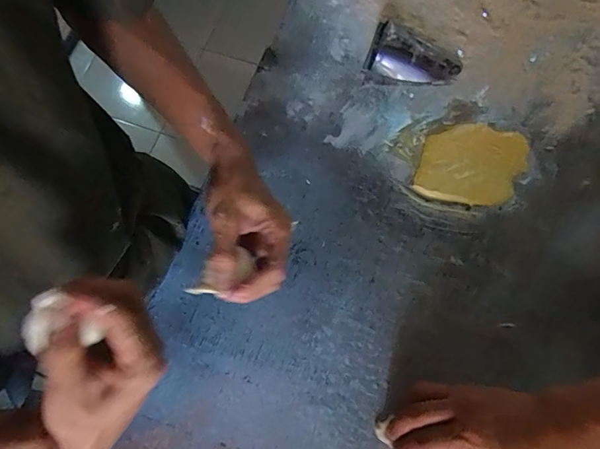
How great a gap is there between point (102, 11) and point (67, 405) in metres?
0.333

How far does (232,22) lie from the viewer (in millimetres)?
2130

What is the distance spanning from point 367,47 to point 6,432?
585mm

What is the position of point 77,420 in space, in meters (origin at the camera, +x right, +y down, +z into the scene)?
(-0.144, 0.127, 0.275)

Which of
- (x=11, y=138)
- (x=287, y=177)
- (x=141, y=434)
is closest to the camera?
(x=11, y=138)

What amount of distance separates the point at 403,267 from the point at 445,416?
6.68 inches

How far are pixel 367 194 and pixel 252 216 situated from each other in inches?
8.20

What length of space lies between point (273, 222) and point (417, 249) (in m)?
0.223

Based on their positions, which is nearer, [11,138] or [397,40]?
[11,138]

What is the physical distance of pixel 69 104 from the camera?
0.325 metres

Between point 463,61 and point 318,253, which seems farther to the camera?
point 463,61

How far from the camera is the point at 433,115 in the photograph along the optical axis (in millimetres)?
569

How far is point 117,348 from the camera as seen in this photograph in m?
0.278

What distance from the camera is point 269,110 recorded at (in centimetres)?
57.2

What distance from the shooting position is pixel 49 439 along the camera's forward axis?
306 mm

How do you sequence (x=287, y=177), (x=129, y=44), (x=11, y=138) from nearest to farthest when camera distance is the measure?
(x=11, y=138)
(x=129, y=44)
(x=287, y=177)

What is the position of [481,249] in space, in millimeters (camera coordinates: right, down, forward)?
(217, 30, 509)

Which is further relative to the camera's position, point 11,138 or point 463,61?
point 463,61

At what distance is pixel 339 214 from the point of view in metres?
0.524

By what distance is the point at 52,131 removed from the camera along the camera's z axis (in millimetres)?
299

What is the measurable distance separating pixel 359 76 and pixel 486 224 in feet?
0.861

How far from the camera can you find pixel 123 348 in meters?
0.278

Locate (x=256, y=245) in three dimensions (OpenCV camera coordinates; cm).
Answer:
(-3.9, 1.9, 38.5)
